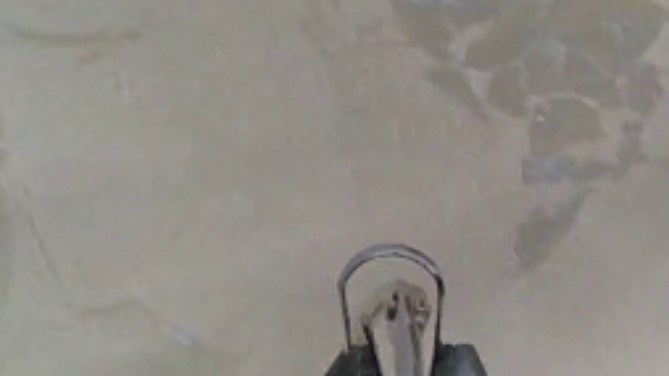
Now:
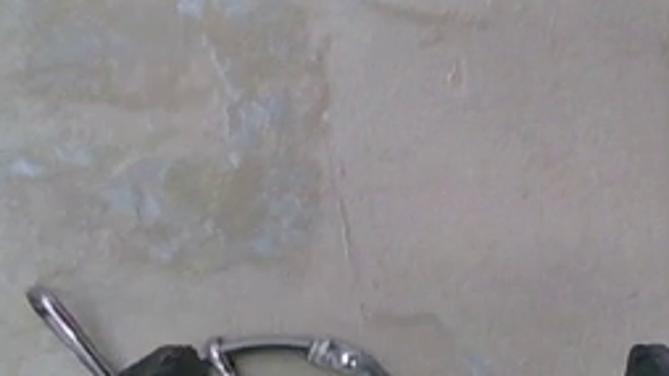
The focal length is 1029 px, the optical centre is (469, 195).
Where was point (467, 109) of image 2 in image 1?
[132, 112]
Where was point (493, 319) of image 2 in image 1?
[190, 291]
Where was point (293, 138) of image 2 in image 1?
out of view
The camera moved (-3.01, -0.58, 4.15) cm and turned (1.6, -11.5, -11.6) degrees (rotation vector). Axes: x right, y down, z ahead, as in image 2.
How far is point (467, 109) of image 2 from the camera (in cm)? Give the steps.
Match in image 1: (132, 112)
Lens distortion: small
With the camera's turn undone = (132, 112) rotated by (-1.6, 11.5, 11.6) degrees = (368, 101)
Shift in x = 368 - 467 = -99 px
Pixels from centre = 368 - 469 = -101 px
Depth = (focal length × move right - pixels from centre × move ahead) / shift = (1029 × (-3.01) - (-101) × 4.15) / (-99) = (-3097.29 - (-419.15)) / (-99) = -2678.14 / (-99) = 27.1 cm
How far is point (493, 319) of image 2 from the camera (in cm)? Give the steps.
Match in image 1: (190, 291)
Lens distortion: small
With the camera's turn undone = (190, 291) rotated by (-1.6, 11.5, 11.6) degrees = (385, 280)
Shift in x = 385 - 493 = -108 px
Pixels from centre = 385 - 469 = -84 px
Depth = (focal length × move right - pixels from centre × move ahead) / shift = (1029 × (-3.01) - (-84) × 4.15) / (-108) = (-3097.29 - (-348.6)) / (-108) = -2748.69 / (-108) = 25.5 cm
